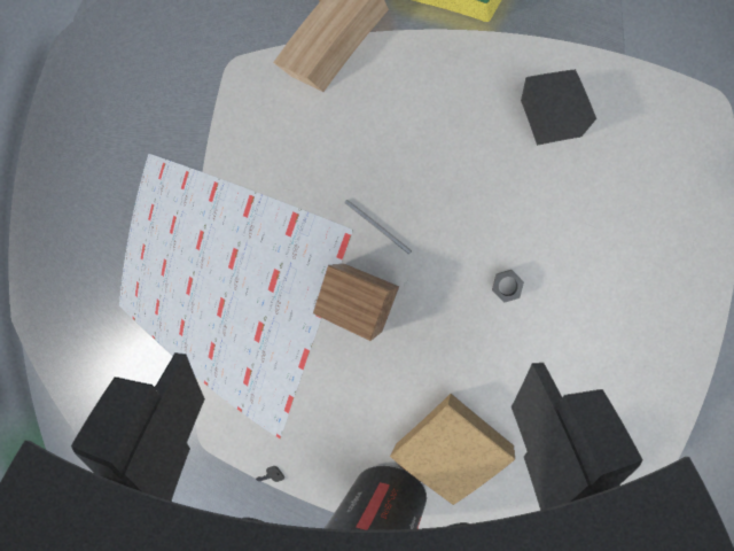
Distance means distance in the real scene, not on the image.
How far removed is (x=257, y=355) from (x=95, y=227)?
0.367 metres

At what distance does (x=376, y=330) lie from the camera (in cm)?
22.1

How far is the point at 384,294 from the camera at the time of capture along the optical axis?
0.691ft

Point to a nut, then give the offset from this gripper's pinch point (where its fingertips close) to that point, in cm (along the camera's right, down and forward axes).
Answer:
(514,293), offset (10.0, -2.2, 10.7)

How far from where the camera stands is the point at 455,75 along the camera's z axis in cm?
21.0

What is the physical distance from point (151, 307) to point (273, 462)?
228 millimetres

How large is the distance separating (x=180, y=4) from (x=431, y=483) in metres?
0.651

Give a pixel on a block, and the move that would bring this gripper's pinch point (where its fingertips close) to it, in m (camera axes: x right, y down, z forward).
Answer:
(354, 300), offset (-0.005, -0.018, 0.122)

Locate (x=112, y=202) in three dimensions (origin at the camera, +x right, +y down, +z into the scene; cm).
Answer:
(-36.0, -10.3, 36.4)

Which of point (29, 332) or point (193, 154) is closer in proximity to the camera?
point (193, 154)

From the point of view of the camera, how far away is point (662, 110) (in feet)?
0.513

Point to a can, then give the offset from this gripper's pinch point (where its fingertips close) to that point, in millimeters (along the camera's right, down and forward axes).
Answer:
(381,502), offset (13, 129, 103)

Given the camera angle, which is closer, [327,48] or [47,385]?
[327,48]

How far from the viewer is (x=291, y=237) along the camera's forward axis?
0.263m

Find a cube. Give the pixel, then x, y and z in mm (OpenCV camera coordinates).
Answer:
[556,106], at (115, -102, 158)

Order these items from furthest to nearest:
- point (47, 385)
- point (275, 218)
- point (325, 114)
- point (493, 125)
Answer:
point (47, 385)
point (275, 218)
point (325, 114)
point (493, 125)

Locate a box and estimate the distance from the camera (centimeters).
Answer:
(453, 450), 20.9 centimeters

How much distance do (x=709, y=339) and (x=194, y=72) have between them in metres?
0.568

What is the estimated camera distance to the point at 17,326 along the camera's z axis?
70.3cm

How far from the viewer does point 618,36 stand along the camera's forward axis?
16.0 centimetres

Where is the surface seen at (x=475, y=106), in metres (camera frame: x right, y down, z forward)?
(0.078, -0.122, 0.208)

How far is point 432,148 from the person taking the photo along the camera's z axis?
22.1 centimetres
